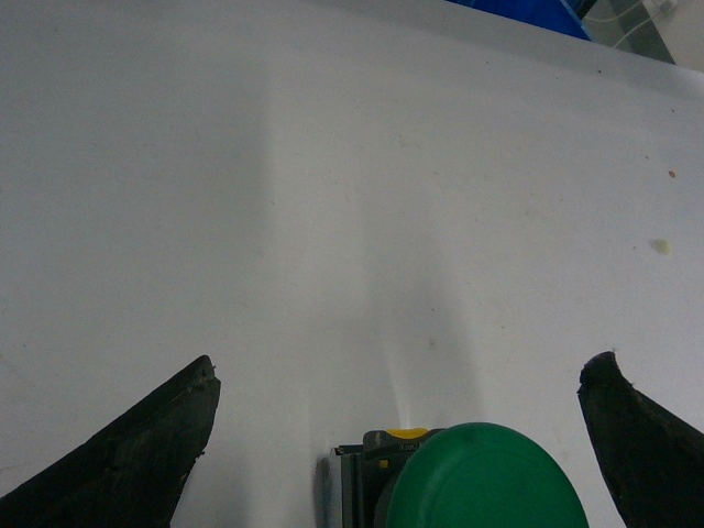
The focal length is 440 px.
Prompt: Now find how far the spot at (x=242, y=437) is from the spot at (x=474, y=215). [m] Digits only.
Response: 0.129

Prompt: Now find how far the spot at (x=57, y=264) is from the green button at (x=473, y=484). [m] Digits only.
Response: 0.131

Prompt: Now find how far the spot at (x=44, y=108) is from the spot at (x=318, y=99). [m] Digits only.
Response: 0.102

